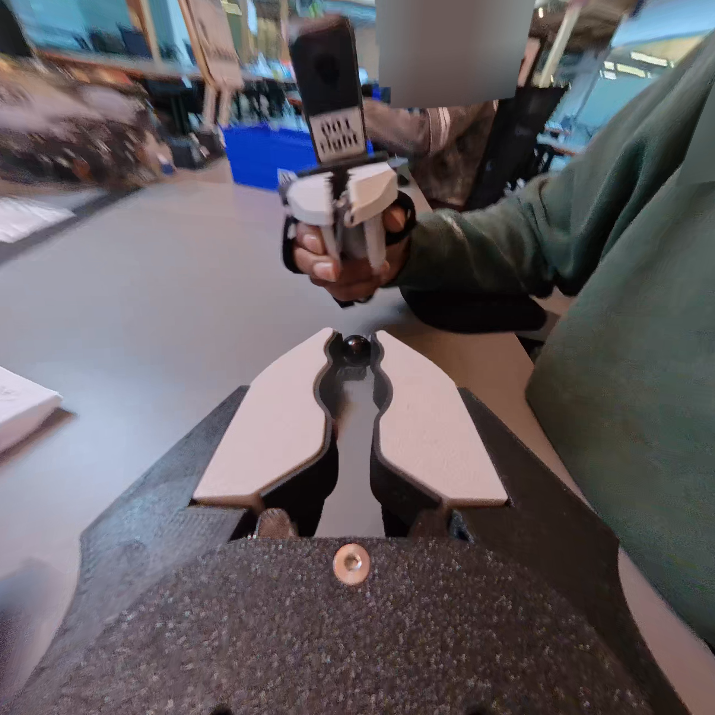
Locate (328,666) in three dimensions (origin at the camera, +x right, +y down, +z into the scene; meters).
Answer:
(-0.004, 0.040, 0.039)

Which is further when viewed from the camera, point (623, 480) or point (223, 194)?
point (223, 194)

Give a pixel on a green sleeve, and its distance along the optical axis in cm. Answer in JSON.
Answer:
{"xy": [542, 232], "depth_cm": 33.4}

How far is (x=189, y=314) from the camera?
0.975 ft

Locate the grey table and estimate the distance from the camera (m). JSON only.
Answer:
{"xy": [155, 290], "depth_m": 0.318}

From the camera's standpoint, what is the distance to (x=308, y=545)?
0.051 meters

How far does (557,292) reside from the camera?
434 mm

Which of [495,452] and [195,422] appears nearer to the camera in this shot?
[495,452]

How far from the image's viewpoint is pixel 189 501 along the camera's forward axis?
0.061 m

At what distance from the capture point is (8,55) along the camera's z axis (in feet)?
8.085

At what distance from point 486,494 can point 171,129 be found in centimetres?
95.9

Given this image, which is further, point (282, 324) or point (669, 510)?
point (282, 324)

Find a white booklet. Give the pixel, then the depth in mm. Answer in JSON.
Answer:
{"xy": [23, 406], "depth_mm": 186}

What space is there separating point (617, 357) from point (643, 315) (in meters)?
0.031

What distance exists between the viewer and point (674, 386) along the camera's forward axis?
0.571ft

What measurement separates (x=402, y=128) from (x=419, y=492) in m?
1.123

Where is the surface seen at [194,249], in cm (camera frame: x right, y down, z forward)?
(-21.6, -14.3, 39.7)

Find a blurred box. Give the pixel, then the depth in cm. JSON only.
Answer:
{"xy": [69, 127], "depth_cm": 43.5}

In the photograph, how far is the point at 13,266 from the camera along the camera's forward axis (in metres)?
0.315

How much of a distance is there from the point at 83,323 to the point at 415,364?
0.312 m

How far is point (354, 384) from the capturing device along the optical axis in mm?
259
